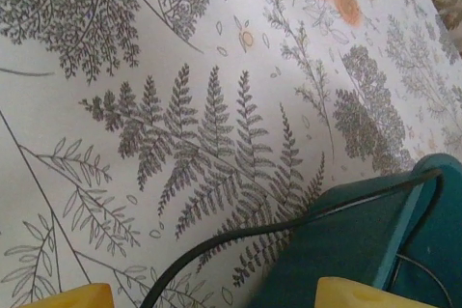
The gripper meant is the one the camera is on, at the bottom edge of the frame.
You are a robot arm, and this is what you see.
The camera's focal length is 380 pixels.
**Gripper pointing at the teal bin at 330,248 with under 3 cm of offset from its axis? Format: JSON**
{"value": false}

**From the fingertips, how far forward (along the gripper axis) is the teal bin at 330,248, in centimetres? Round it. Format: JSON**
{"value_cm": 5}

